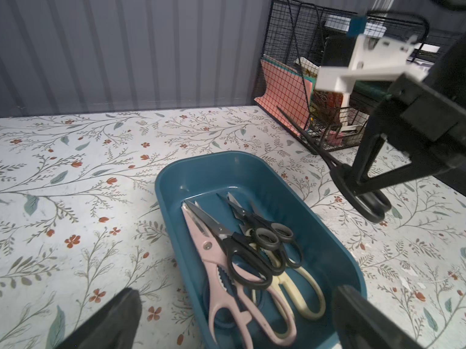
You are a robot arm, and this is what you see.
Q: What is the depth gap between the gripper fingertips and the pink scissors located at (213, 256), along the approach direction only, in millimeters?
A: 114 mm
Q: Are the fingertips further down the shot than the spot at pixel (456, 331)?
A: no
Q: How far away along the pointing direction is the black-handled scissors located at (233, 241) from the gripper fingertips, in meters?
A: 0.128 m
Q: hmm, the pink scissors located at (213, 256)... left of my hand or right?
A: left
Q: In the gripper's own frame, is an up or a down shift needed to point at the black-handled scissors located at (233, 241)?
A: down
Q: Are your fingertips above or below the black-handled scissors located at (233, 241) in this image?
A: below
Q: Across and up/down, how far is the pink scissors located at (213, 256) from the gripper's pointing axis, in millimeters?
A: left: 24 mm / down: 94 mm
